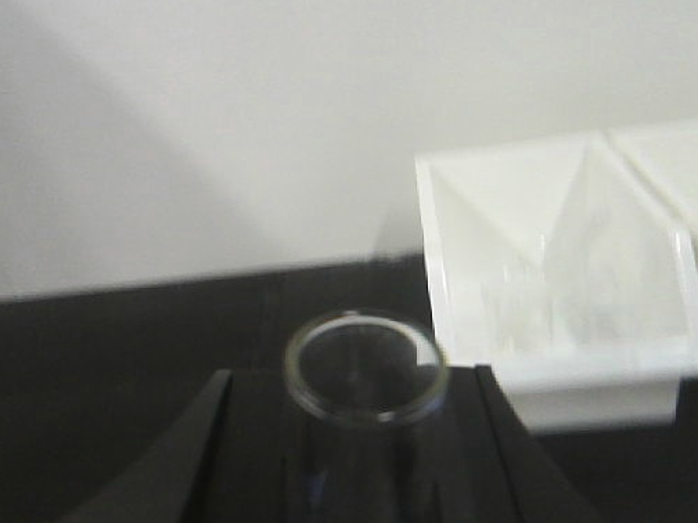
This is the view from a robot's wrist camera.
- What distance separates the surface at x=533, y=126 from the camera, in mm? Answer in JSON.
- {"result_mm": 618}
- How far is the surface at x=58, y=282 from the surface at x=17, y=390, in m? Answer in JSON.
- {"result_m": 0.162}
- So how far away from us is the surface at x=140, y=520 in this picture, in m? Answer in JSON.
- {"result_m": 0.073}
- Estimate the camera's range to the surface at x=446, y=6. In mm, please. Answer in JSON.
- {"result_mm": 575}
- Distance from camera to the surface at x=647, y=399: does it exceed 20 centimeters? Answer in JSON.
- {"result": true}
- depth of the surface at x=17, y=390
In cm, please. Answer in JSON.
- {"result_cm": 58.0}
